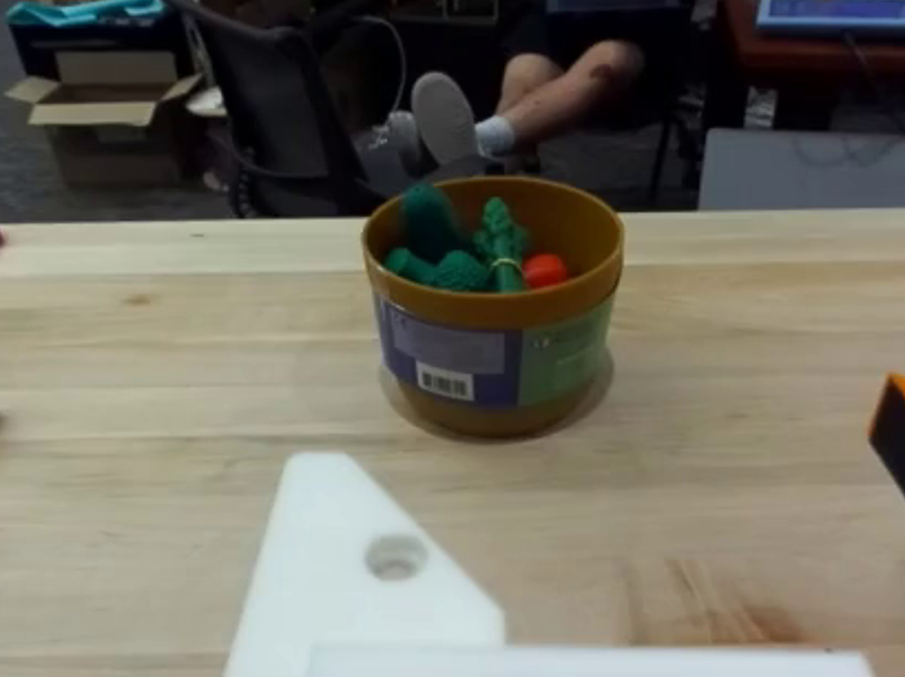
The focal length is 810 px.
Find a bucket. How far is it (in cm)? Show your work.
Location: (492, 355)
Edges: (375, 306), (611, 306)
Size in pixels = 611 − 375 = 236 px
Actual size ≈ 12.1 cm
Depth = focal length × actual size / size in pixels = 810 × 12.1 / 236 = 41.5 cm
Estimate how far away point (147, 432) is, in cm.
45.3
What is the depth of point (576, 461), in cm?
42.7
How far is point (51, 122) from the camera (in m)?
2.73
